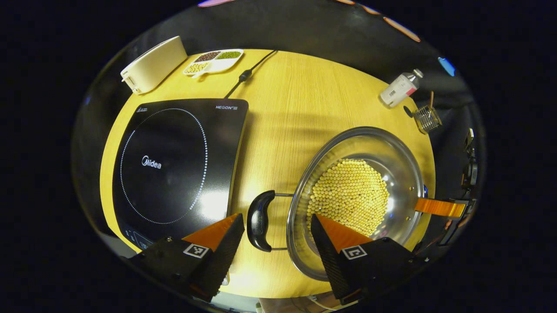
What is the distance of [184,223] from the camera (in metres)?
0.129

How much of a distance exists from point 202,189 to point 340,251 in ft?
0.512

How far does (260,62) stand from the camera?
0.241 metres

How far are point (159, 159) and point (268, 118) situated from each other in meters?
0.186

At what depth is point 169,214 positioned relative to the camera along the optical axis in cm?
12.8

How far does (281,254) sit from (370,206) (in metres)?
0.186

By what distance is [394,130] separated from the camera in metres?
0.258

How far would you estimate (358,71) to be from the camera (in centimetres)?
29.4

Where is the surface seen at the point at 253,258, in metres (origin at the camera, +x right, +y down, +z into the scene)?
(-0.039, 0.182, 0.170)

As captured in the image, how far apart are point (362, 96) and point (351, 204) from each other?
0.288m

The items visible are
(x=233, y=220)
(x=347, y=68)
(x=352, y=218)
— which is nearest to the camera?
(x=233, y=220)

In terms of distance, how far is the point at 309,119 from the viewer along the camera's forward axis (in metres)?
0.229

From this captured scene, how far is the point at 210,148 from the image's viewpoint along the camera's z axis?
156mm

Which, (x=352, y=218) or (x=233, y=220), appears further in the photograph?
(x=352, y=218)

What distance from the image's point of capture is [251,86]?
0.232m

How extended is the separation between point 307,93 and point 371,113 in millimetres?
169

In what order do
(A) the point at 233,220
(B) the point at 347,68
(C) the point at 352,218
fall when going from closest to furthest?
1. (A) the point at 233,220
2. (C) the point at 352,218
3. (B) the point at 347,68

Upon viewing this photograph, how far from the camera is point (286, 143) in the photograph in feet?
0.702

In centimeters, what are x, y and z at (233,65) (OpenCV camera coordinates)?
(-10.1, -24.7, 23.8)

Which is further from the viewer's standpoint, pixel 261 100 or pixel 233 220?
pixel 261 100

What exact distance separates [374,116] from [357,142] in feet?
0.528

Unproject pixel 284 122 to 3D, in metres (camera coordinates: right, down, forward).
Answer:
(0.011, -0.069, 0.220)

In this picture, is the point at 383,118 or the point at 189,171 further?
the point at 383,118
